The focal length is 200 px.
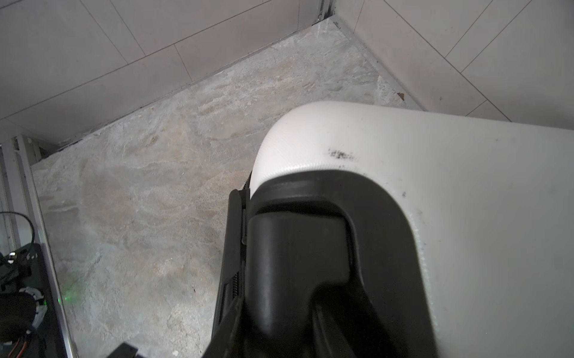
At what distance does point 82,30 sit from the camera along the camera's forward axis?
1.078 feet

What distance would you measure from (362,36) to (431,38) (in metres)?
0.15

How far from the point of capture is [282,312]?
0.203 feet

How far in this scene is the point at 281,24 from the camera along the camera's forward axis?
48.1 cm

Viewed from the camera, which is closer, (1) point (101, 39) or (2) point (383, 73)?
(1) point (101, 39)

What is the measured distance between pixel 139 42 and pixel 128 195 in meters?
0.27

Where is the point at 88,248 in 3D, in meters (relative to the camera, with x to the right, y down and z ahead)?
(-0.332, 0.097, 0.348)

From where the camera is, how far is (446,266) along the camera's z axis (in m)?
0.07

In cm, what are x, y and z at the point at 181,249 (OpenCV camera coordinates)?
(-16.8, 9.8, 34.5)

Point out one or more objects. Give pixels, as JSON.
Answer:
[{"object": "black top handle", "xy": [294, 248]}]

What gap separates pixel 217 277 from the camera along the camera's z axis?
1.085ft

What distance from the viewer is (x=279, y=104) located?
433 millimetres

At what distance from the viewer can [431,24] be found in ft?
1.07

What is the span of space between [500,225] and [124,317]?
1.462 feet

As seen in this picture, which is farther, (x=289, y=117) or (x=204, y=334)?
(x=204, y=334)

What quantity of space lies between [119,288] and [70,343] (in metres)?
0.09

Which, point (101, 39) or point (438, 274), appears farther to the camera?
point (101, 39)

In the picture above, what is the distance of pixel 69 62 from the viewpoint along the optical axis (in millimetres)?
351
